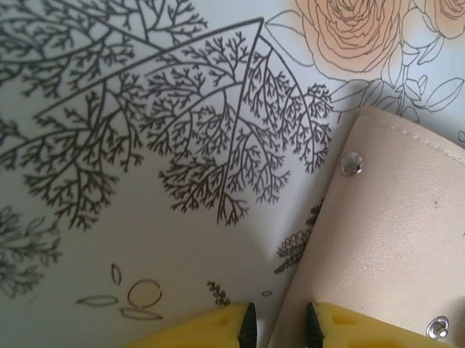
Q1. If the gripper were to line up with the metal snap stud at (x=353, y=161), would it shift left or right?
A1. Right.

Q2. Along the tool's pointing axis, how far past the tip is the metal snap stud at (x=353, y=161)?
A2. 1.7 centimetres.

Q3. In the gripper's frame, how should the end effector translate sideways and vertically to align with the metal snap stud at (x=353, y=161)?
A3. Right 1.9 centimetres, then up 4.0 centimetres.

